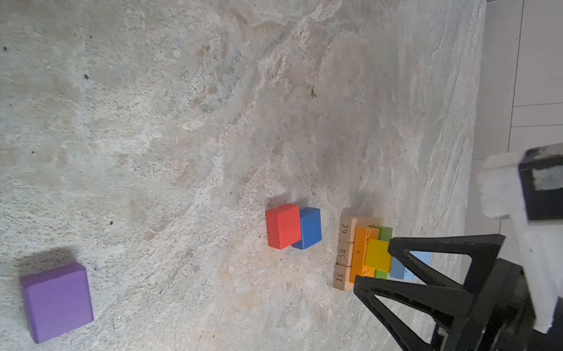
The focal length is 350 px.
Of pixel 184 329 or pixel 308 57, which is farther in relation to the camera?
pixel 308 57

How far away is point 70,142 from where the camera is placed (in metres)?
0.18

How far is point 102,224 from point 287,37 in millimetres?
212

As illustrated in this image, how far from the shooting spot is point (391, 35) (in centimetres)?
45.1

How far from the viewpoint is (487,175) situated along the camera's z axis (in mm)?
198

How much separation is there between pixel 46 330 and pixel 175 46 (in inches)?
6.88

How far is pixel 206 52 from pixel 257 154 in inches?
3.32

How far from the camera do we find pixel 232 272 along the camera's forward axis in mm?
273

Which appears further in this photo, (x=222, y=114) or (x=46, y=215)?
(x=222, y=114)

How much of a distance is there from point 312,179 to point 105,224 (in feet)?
0.66

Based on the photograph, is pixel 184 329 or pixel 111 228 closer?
pixel 111 228

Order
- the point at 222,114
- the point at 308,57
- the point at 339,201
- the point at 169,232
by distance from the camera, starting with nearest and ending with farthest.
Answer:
the point at 169,232
the point at 222,114
the point at 308,57
the point at 339,201

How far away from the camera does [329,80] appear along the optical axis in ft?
1.18

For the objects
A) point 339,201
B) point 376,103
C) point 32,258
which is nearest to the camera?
point 32,258

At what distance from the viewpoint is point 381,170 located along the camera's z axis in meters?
0.45

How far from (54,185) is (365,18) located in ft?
1.16

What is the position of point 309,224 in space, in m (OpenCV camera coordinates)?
(0.024, 0.044, 0.321)

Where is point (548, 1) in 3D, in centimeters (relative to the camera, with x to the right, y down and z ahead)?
(49.6, -30.2, 71.9)

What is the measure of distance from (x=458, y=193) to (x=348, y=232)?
400mm

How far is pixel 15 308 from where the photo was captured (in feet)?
0.54

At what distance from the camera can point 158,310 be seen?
0.740 ft

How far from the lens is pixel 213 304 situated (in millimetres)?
261

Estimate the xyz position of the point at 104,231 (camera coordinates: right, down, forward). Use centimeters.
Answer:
(-10.7, 3.2, 19.7)
